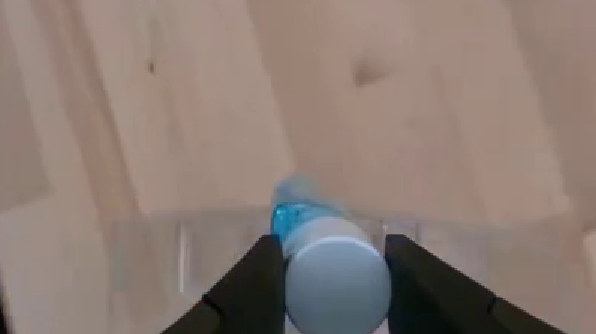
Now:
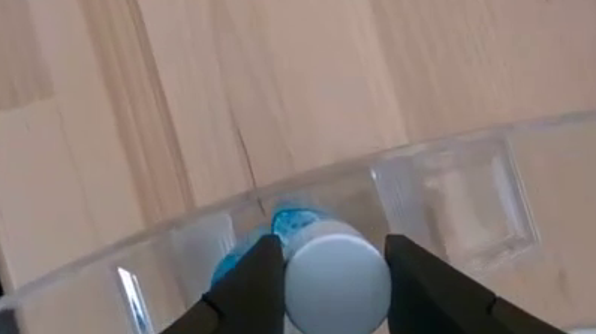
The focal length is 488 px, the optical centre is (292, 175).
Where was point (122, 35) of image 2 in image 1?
[103, 151]
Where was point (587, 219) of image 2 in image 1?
hidden
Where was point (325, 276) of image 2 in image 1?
moved
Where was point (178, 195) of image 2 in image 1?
[143, 270]
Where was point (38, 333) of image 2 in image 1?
out of view
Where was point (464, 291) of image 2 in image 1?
on the gripper
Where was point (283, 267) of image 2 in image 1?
on the gripper
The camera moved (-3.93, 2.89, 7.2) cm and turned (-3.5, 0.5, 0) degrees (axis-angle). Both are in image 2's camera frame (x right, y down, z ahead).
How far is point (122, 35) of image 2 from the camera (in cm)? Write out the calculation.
In image 1: (103, 151)
Lens distortion: small
With the camera's turn undone = (103, 151) rotated by (3.5, -0.5, 0) degrees = (97, 121)
Disparity in y = 121 - 35 = 86 px
Pixels from centre = 121 - 175 = -54 px
Depth = (focal length · move down - pixels from centre · move ahead) / disparity = (488 · 2.89 - (-54) · 7.2) / 86 = (1410.32 - (-388.8)) / 86 = 1799.12 / 86 = 20.9 cm
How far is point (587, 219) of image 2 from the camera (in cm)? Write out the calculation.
In image 1: hidden, so can't triangulate
Depth by eye ≈ 20.0 cm
